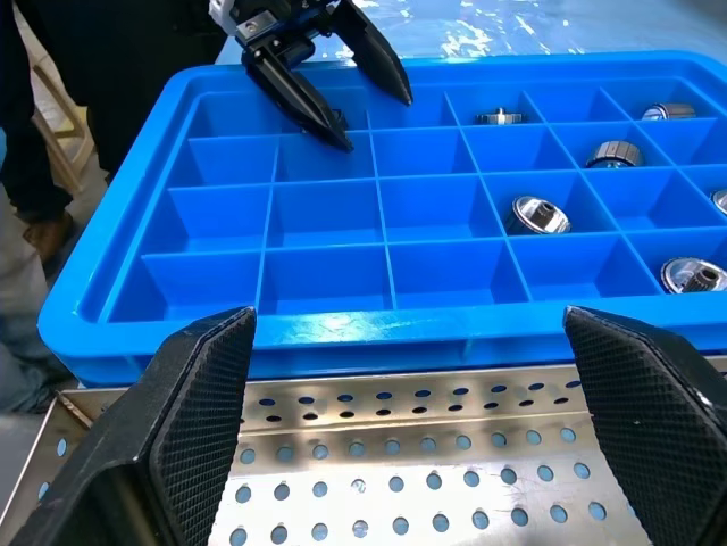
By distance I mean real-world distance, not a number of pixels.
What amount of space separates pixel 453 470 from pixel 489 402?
30 millimetres

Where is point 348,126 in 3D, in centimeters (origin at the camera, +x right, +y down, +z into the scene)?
(-0.6, -10.1, 30.7)

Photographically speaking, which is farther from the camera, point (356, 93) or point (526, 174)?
point (356, 93)

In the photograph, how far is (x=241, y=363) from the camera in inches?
3.69

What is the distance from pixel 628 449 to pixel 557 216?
0.554 ft

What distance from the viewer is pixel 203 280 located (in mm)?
205

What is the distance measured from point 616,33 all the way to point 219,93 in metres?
0.45

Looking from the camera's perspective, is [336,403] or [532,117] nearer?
[336,403]

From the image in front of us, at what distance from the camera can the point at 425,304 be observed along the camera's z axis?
0.715 feet

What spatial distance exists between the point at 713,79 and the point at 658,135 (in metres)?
0.06

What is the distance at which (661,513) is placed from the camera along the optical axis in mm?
68

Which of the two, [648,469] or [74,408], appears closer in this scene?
[648,469]

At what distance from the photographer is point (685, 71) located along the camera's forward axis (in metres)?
0.30

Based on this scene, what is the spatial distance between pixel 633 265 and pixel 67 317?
0.758 ft

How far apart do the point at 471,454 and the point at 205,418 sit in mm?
139

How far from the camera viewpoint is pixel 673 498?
66 millimetres

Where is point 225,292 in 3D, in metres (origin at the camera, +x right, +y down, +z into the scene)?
(-0.063, 0.009, 0.212)

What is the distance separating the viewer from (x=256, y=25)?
247 mm

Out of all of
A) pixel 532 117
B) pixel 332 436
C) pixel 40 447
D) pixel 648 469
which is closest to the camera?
pixel 648 469

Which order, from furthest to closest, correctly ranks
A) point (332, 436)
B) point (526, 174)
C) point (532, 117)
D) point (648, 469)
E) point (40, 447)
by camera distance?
point (532, 117), point (526, 174), point (332, 436), point (40, 447), point (648, 469)

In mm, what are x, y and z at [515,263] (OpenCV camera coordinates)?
(69, -4, 196)

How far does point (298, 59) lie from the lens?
0.27m

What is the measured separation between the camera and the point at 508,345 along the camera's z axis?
15.7 centimetres
